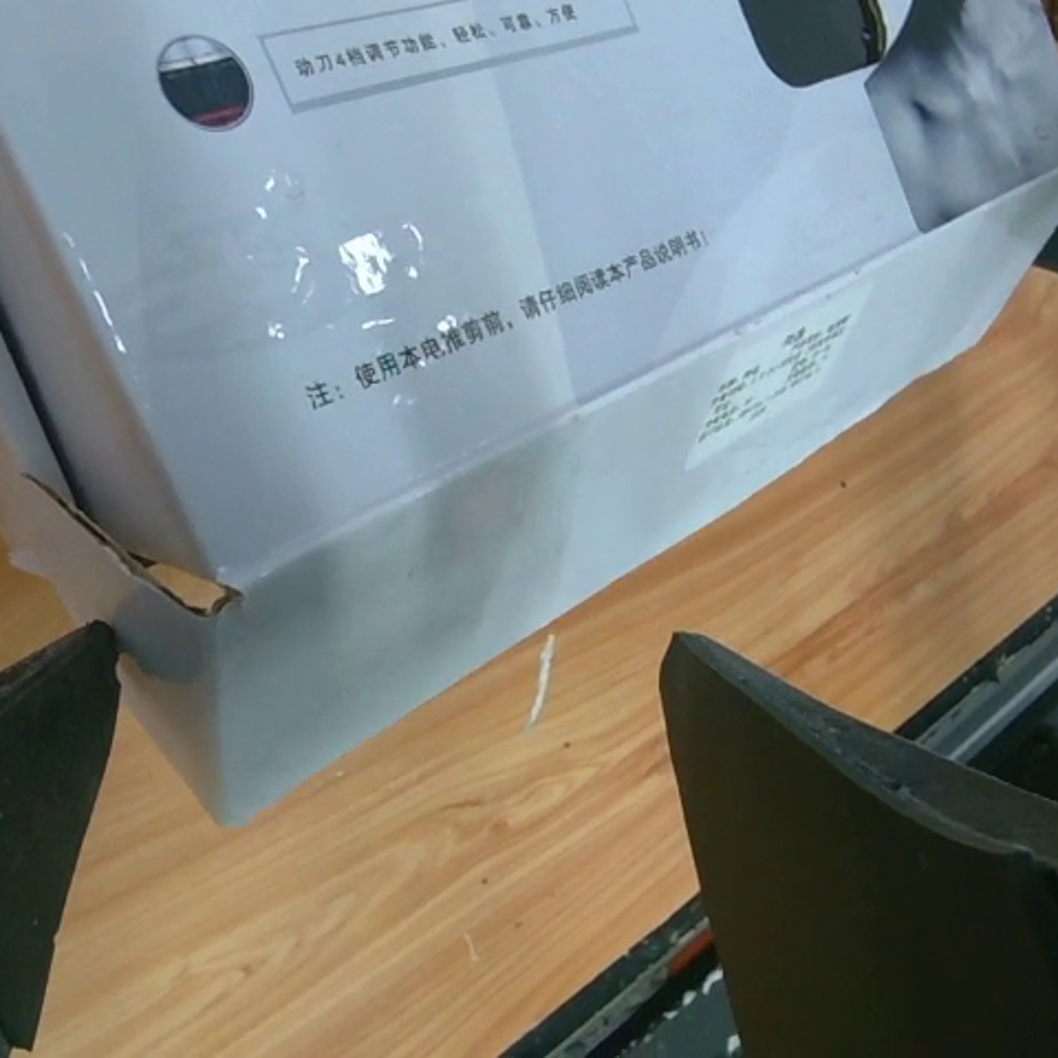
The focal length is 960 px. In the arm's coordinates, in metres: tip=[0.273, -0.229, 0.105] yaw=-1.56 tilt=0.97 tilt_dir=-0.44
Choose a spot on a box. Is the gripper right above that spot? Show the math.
Box: pixel (404, 287)
Going straight down, the gripper lands at: (387, 649)
Error right in the picture ≈ -0.004 m
Error up in the picture ≈ 0.054 m
Picture right, in the arm's axes = (cos(yaw), sin(yaw)) = (cos(-1.56), sin(-1.56)) = (0.011, -1.000)
Picture up, in the arm's axes = (-sin(yaw), cos(yaw)) = (1.000, 0.011)
Move = error right · picture right + error up · picture up = -0.004 · (0.011, -1.000) + 0.054 · (1.000, 0.011) = (0.054, 0.005) m
Target = tip + move = (0.273, -0.229) + (0.054, 0.005) = (0.327, -0.224) m
Distance to move = √(0.054² + 0.005²) = 0.054 m
Lined up (within 0.02 m)? 0.054 ≥ 0.02, so no
